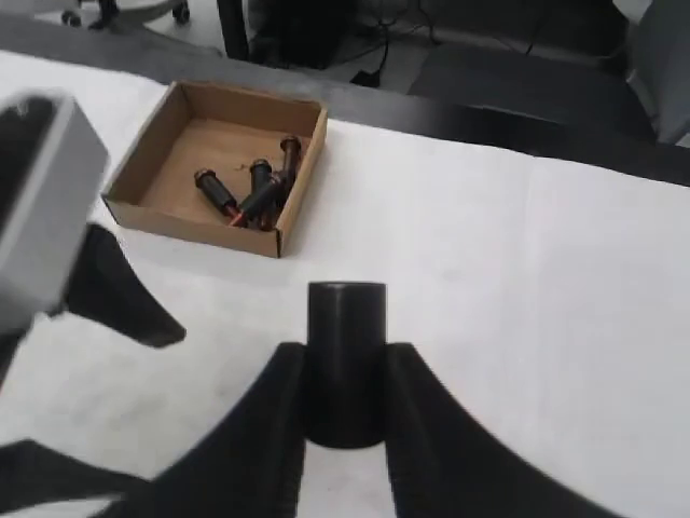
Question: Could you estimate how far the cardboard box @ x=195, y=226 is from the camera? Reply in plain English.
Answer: Its depth is about 17.1 inches.

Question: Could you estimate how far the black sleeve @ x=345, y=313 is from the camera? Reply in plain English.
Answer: Its depth is about 4.3 inches.

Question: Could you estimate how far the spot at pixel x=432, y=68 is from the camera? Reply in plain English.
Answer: Its depth is about 43.6 inches.

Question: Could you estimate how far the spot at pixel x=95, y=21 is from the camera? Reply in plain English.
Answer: Its depth is about 65.4 inches.

